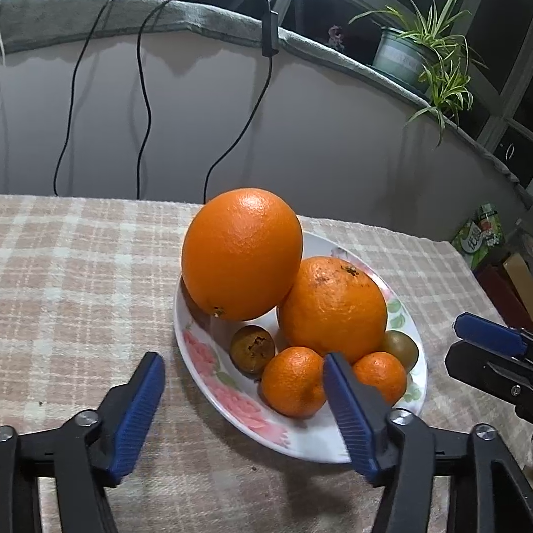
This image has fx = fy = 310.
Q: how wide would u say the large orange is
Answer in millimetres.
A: 63
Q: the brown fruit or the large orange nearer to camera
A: large orange
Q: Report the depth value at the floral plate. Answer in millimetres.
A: 135
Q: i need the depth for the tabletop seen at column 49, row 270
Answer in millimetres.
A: 184
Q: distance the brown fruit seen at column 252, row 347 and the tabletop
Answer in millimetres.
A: 148
